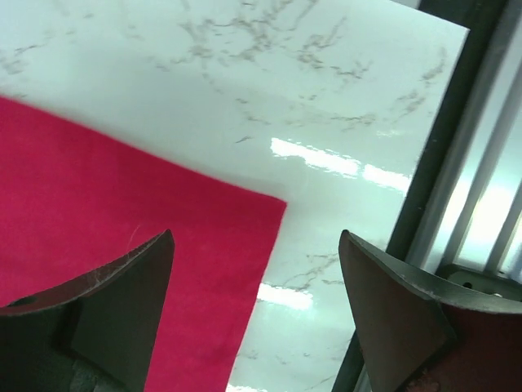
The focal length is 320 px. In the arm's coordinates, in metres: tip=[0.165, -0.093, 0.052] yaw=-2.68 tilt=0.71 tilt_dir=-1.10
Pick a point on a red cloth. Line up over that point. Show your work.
Red cloth: pixel (80, 191)
Where the gripper would land: (256, 220)
Offset right in the image ≈ -0.101 m
Offset up in the image ≈ 0.019 m
Image right, in the arm's axes = (cos(yaw), sin(yaw)) = (cos(-2.68), sin(-2.68)) = (-0.895, -0.445)
Image up, in the arm's axes = (-sin(yaw), cos(yaw)) = (0.445, -0.895)
Move = offset right × image right + offset up × image up = -0.101 × (-0.895, -0.445) + 0.019 × (0.445, -0.895) = (0.099, 0.028) m
Target = tip + move = (0.165, -0.093) + (0.099, 0.028) = (0.264, -0.065) m
Distance to move = √(0.099² + 0.028²) = 0.103 m
Lined up before the move (within 0.02 m)? 0.103 ≥ 0.02, so no
